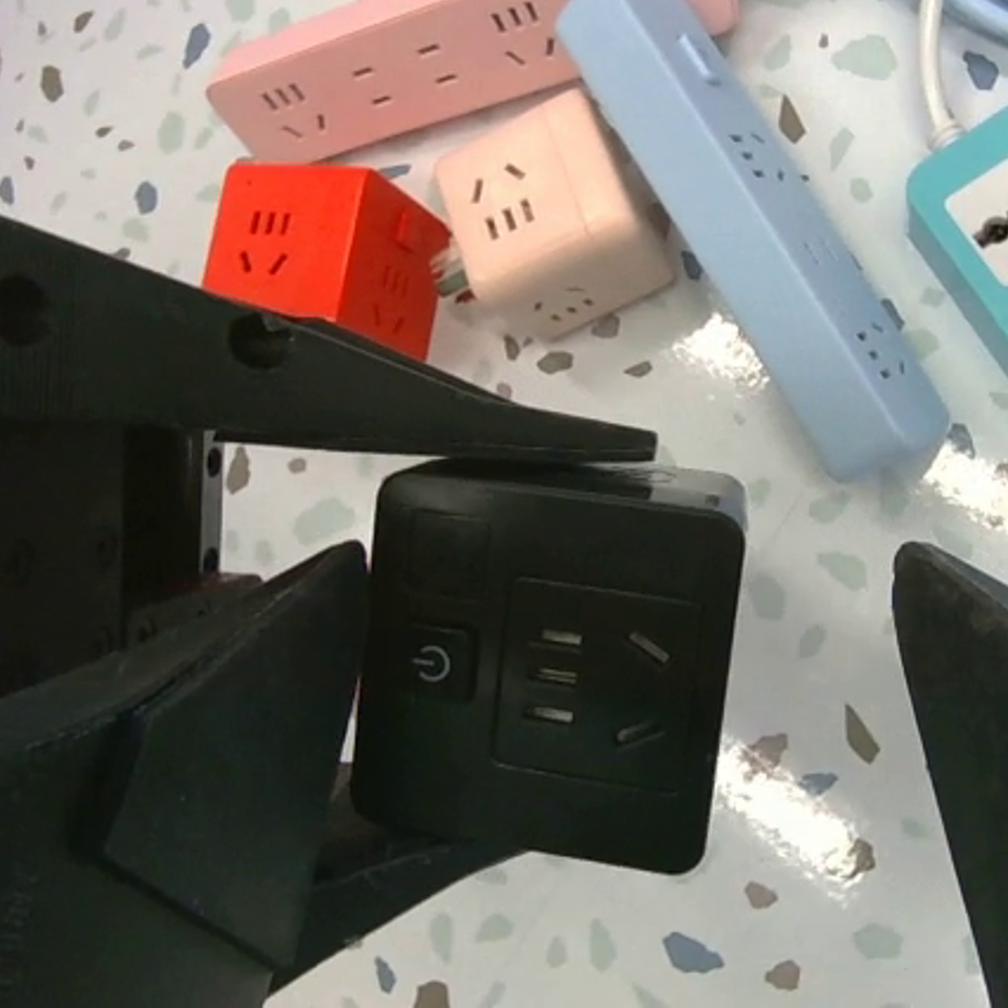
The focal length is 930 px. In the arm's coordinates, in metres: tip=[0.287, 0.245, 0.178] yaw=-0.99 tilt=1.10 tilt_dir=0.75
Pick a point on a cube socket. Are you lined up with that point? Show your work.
Cube socket: at (550, 666)
Spot straight below the gripper: (629, 566)
Gap right in the image ≈ -0.008 m
Gap up in the image ≈ -0.015 m
Image right, in the arm's axes = (cos(yaw), sin(yaw)) = (cos(-0.99), sin(-0.99)) = (0.549, -0.836)
Image up, in the arm's axes = (-sin(yaw), cos(yaw)) = (0.836, 0.549)
Move = gap right × image right + gap up × image up = -0.008 × (0.549, -0.836) + (-0.015) × (0.836, 0.549) = (-0.017, -0.002) m
Target = tip + move = (0.287, 0.245) + (-0.017, -0.002) = (0.270, 0.243) m
Length of the move = √((-0.017)² + (-0.002)²) = 0.017 m
Lined up (within 0.02 m)? 0.017 < 0.02, so yes
